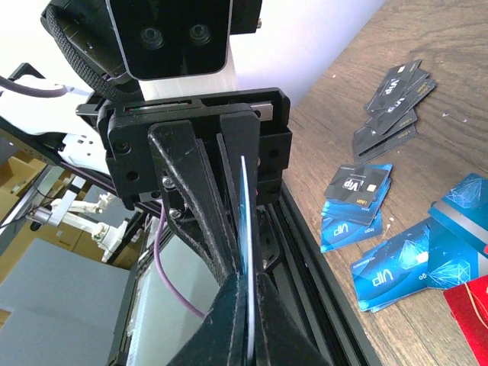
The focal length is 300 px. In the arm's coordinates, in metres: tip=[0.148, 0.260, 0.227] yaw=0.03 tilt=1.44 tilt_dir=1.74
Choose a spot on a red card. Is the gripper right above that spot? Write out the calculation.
Red card: pixel (467, 299)
Where the gripper would land: below the picture
Error right in the picture ≈ 0.022 m
Error up in the picture ≈ 0.075 m
Picture right, in the arm's axes = (cos(yaw), sin(yaw)) = (cos(0.03), sin(0.03)) = (1.000, 0.030)
Picture up, in the arm's axes = (-sin(yaw), cos(yaw)) = (-0.030, 1.000)
Move = error right · picture right + error up · picture up = 0.022 · (1.000, 0.030) + 0.075 · (-0.030, 1.000) = (0.020, 0.076) m
Target = tip + move = (0.148, 0.260) + (0.020, 0.076) = (0.168, 0.336) m
Length of the move = √(0.020² + 0.076²) = 0.079 m
Lined up (within 0.02 m)? 0.079 ≥ 0.02, so no
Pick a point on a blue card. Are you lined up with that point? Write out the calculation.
Blue card: pixel (339, 234)
Where the gripper would land: below the picture
Error right in the picture ≈ -0.061 m
Error up in the picture ≈ 0.206 m
Picture right, in the arm's axes = (cos(yaw), sin(yaw)) = (cos(0.03), sin(0.03)) = (1.000, 0.030)
Picture up, in the arm's axes = (-sin(yaw), cos(yaw)) = (-0.030, 1.000)
Move = error right · picture right + error up · picture up = -0.061 · (1.000, 0.030) + 0.206 · (-0.030, 1.000) = (-0.067, 0.204) m
Target = tip + move = (0.148, 0.260) + (-0.067, 0.204) = (0.081, 0.464) m
Length of the move = √((-0.067)² + 0.204²) = 0.215 m
Lined up (within 0.02 m)? 0.215 ≥ 0.02, so no
